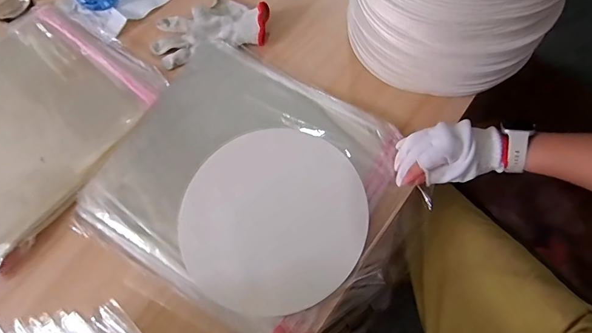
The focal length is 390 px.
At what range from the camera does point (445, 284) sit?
0.524 meters

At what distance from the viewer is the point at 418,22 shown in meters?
0.435

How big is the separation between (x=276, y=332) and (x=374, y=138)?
27.2cm

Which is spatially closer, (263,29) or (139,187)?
(139,187)

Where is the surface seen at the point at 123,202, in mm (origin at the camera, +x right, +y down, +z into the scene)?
(-227, 47, 542)

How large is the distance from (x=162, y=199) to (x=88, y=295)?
0.465ft

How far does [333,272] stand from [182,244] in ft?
0.631

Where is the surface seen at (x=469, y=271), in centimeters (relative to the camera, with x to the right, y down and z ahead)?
(23.6, 14.3, 51.2)

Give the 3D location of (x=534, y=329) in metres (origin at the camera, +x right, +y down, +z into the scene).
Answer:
(0.288, 0.197, 0.447)

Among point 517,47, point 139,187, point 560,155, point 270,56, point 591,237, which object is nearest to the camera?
point 560,155

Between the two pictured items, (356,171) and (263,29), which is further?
(263,29)

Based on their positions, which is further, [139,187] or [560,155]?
[139,187]

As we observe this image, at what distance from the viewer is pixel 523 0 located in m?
0.386

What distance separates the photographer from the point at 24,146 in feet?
1.935

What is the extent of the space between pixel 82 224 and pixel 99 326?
0.143 meters

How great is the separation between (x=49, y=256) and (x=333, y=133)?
0.408 metres

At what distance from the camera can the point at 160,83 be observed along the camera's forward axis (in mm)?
606

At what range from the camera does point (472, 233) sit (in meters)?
0.530

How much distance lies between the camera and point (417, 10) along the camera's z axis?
42.4 centimetres

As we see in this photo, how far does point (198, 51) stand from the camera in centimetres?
61.7

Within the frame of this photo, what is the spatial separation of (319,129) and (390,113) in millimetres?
107

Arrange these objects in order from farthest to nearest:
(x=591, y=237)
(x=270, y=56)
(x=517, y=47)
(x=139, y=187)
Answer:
(x=591, y=237)
(x=270, y=56)
(x=139, y=187)
(x=517, y=47)

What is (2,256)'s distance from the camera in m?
0.526
